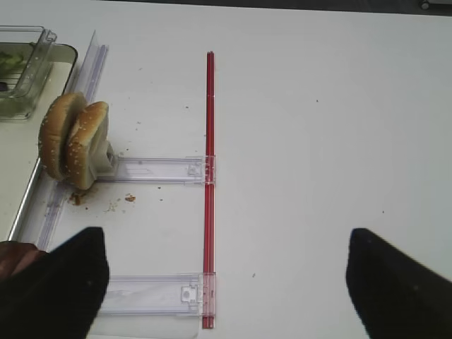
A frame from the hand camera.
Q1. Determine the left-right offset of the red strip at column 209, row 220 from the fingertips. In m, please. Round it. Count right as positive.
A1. -0.02

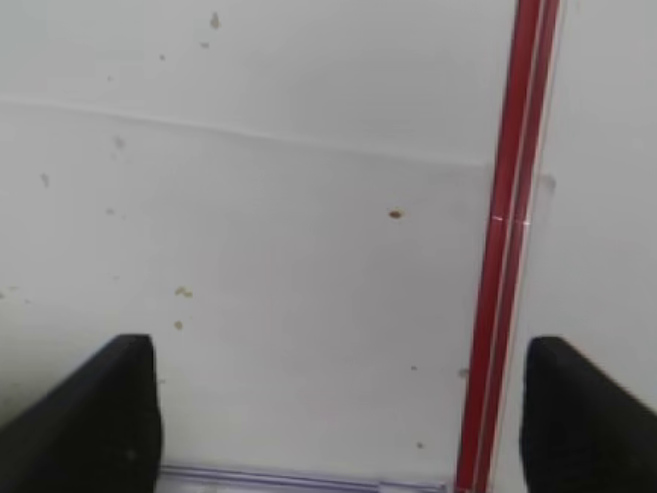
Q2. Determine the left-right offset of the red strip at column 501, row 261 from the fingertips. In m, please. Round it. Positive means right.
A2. +0.05

